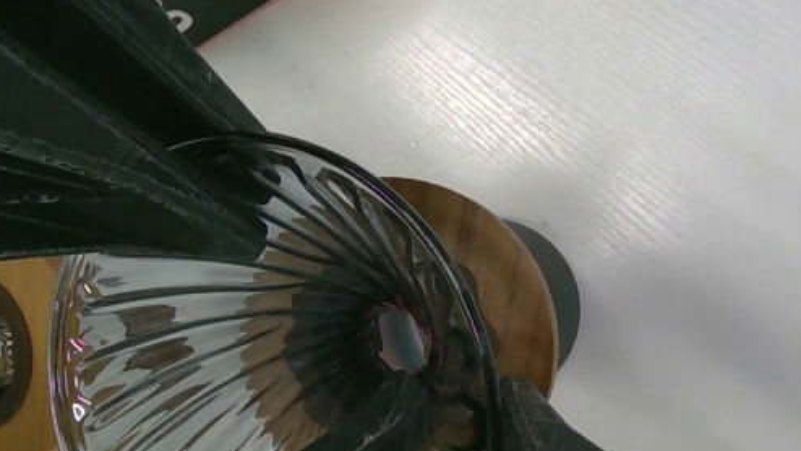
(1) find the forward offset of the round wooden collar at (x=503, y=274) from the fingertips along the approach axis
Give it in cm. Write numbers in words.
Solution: four centimetres
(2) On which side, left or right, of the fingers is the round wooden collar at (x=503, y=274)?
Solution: right
